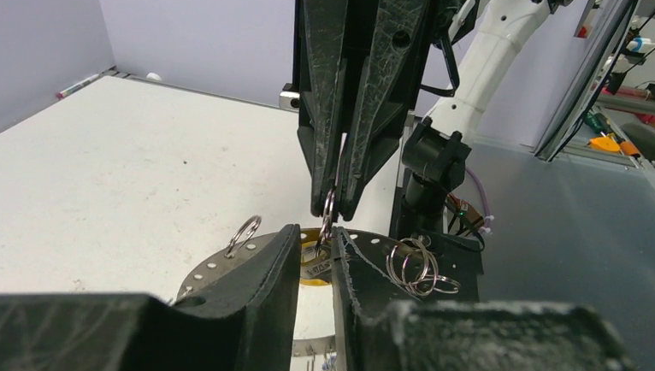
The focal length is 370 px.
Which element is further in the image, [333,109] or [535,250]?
[535,250]

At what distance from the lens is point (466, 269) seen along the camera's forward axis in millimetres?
516

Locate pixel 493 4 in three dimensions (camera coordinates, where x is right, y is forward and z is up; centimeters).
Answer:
(20.8, 46.2, 22.6)

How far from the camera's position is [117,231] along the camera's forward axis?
1.676 ft

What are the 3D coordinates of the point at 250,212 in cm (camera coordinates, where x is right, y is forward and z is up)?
(-11.7, 56.7, -4.1)

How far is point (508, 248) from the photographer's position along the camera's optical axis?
562mm

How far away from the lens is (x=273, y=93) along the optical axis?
88.3 centimetres

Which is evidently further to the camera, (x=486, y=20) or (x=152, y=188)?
(x=152, y=188)

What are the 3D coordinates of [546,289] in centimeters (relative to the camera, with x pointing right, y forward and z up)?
(30.4, 50.7, -14.4)

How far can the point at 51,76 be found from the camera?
783 millimetres

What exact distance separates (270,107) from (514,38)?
0.52 meters

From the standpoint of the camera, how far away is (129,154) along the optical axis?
2.131 feet

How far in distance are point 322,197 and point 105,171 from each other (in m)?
0.58

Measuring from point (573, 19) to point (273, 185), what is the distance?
61.1cm

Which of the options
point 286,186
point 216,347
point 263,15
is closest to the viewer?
point 216,347

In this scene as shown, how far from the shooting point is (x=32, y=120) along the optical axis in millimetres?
702

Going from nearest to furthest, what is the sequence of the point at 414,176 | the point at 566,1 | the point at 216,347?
the point at 216,347 < the point at 566,1 < the point at 414,176

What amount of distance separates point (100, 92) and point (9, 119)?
0.559 ft

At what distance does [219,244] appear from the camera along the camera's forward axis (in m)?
0.51

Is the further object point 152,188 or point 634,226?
point 634,226

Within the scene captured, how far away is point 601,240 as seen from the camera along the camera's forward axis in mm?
598

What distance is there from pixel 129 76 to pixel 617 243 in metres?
1.08

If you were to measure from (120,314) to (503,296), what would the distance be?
0.54 m
